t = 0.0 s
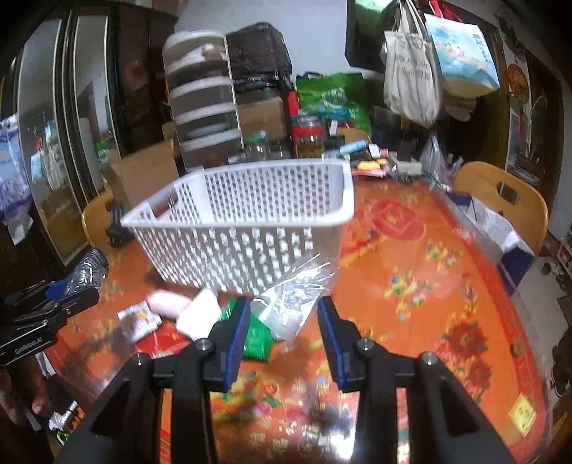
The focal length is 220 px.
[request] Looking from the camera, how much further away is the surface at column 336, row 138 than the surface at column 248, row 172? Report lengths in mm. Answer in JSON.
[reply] {"answer_mm": 329}
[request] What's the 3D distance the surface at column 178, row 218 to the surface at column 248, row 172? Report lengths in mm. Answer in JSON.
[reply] {"answer_mm": 154}
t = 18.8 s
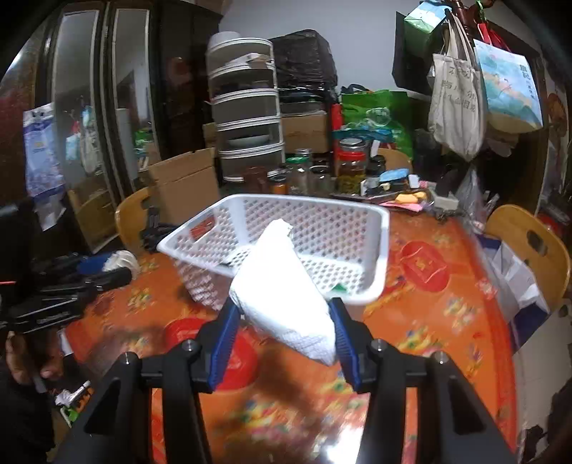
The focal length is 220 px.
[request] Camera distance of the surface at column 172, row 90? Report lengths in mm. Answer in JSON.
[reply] {"answer_mm": 863}
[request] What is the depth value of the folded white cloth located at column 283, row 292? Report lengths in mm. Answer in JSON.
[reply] {"answer_mm": 114}
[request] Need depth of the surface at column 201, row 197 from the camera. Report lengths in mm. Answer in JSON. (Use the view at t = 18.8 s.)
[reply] {"answer_mm": 655}
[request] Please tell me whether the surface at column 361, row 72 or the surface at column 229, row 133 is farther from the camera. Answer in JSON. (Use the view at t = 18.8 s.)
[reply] {"answer": "surface at column 361, row 72"}
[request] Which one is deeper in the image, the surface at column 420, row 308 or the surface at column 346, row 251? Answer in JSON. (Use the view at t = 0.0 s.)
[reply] {"answer": "surface at column 346, row 251"}
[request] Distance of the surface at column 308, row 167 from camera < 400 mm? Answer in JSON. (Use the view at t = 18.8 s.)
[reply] {"answer": false}
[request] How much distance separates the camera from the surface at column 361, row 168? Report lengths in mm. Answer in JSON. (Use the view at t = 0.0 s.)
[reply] {"answer_mm": 580}
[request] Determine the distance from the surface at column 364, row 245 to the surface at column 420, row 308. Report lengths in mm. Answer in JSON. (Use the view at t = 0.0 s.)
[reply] {"answer_mm": 147}
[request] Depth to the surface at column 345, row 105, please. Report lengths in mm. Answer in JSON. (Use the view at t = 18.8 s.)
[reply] {"answer_mm": 985}
